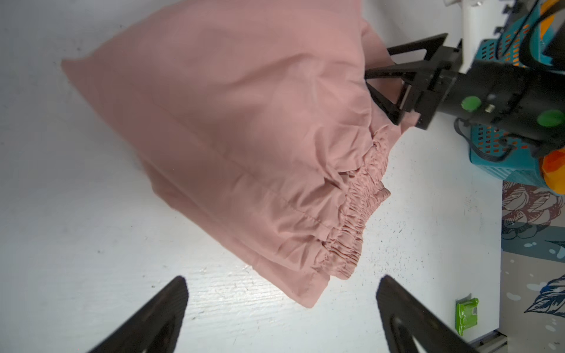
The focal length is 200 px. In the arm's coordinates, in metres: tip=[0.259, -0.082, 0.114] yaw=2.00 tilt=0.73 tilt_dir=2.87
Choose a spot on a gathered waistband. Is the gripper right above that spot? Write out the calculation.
Gathered waistband: pixel (360, 213)
Going straight down, the gripper lands at: (224, 240)
Gap right in the image ≈ 0.160 m
Gap up in the image ≈ 0.014 m
Image right, in the arm's axes = (cos(yaw), sin(yaw)) = (cos(2.00), sin(2.00)) = (-0.416, 0.909)
Image up, in the arm's axes = (-sin(yaw), cos(yaw)) = (-0.909, -0.416)
Move = gap right × image right + gap up × image up = 0.160 × (-0.416, 0.909) + 0.014 × (-0.909, -0.416) = (-0.079, 0.140) m
Goal = tip + move = (0.259, -0.082) + (-0.079, 0.140) = (0.180, 0.058) m
Distance to move = √((-0.079)² + 0.140²) = 0.161 m
Lined up (within 0.02 m)? 0.161 ≥ 0.02, so no
